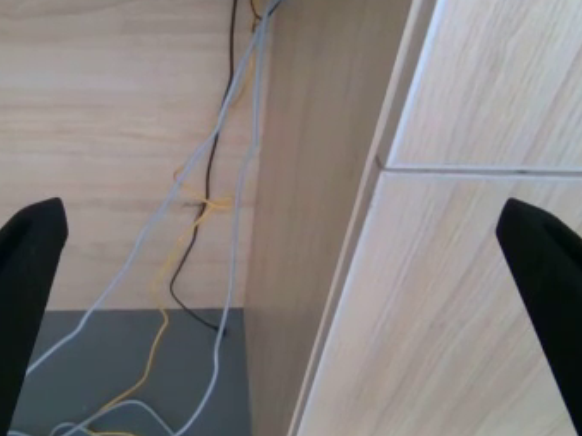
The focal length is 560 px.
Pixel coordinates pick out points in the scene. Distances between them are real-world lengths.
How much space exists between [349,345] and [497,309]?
133mm

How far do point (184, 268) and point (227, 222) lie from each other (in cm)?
16.2

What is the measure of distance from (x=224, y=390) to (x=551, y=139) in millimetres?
913

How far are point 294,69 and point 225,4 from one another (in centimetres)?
20.8

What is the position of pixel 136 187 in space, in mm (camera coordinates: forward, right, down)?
(1016, -285, -54)

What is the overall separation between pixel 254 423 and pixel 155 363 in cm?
26.5

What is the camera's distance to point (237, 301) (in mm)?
1258

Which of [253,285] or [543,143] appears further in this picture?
[253,285]

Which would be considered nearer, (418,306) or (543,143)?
(543,143)

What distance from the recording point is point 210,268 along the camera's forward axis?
118.5 centimetres

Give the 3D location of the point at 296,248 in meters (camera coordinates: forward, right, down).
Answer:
(0.653, 0.004, 0.036)

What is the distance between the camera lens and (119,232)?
1.09 metres

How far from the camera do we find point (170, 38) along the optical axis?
82.3 cm

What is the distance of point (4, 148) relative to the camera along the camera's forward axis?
0.92 metres

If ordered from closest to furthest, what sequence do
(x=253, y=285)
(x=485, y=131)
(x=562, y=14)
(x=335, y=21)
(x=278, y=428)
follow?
(x=562, y=14) → (x=485, y=131) → (x=335, y=21) → (x=278, y=428) → (x=253, y=285)

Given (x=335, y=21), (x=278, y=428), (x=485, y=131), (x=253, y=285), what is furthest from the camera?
(x=253, y=285)

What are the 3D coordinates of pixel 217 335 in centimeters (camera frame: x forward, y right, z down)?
(120.9, -16.3, 25.7)

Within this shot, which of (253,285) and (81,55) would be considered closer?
(81,55)

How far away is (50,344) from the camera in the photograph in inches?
45.40

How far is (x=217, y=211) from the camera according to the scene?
1076 millimetres

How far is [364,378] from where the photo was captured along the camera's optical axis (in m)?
0.57

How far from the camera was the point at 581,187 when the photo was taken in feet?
1.34

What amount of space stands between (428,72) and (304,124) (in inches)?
11.07
